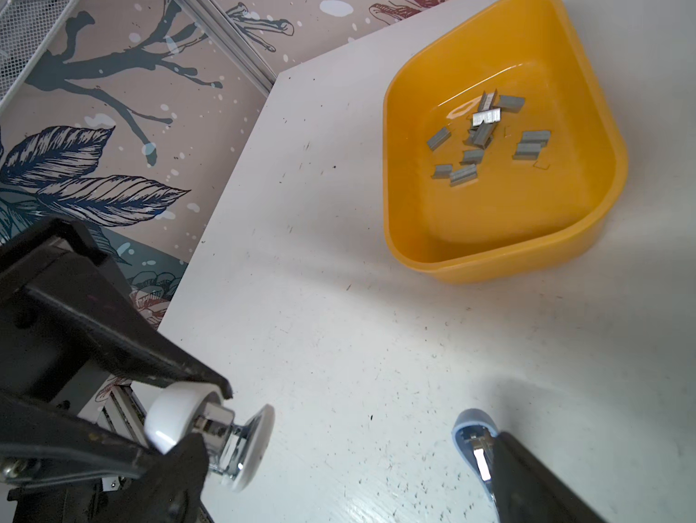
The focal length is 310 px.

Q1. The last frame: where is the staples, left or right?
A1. Right.

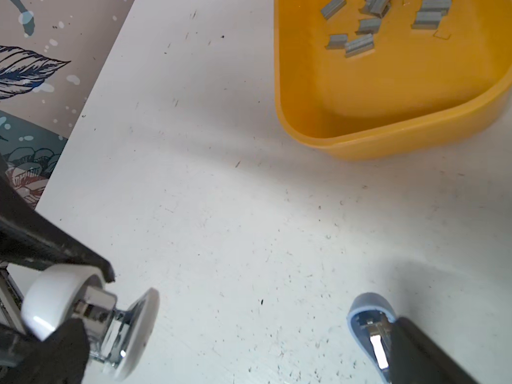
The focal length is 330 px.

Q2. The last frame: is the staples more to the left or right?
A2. Right.

